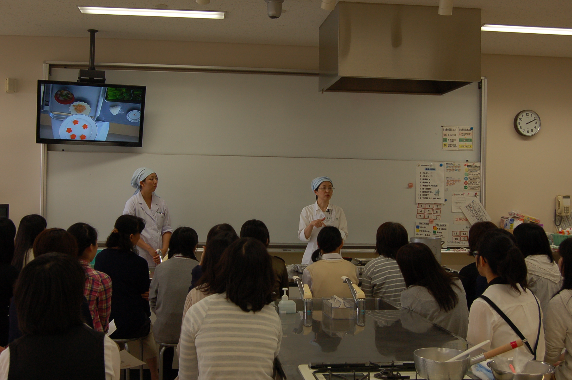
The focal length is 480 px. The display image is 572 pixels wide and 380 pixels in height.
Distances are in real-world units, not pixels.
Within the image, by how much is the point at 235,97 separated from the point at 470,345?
3.47m

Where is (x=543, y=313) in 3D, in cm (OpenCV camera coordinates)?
(120, 58, 227)

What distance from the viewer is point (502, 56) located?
16.8 feet

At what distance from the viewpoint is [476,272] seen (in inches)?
118

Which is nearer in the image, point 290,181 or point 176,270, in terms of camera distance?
point 176,270

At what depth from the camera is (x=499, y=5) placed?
3.70 meters

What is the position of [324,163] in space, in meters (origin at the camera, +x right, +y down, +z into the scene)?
(0.39, -0.27, 4.85)

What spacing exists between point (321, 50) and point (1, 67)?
3.05 m

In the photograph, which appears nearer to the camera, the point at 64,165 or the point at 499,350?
the point at 499,350

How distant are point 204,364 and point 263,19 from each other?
3.16 m

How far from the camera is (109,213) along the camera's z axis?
15.2 ft

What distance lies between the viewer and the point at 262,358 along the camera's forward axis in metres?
1.70

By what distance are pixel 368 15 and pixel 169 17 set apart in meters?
1.65

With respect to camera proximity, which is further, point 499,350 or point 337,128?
point 337,128

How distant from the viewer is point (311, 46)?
4892 millimetres

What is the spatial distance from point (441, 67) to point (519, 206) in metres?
2.35

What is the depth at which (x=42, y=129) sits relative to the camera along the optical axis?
4242 mm

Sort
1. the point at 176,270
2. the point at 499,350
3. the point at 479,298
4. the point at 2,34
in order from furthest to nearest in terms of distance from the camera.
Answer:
1. the point at 2,34
2. the point at 176,270
3. the point at 479,298
4. the point at 499,350

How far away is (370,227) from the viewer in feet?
16.1

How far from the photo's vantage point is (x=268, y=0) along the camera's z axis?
351cm

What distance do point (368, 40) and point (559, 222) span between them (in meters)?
3.19

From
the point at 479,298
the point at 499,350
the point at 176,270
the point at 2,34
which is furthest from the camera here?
the point at 2,34

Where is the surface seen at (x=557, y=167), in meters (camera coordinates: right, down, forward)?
(2.93, -0.24, 5.23)
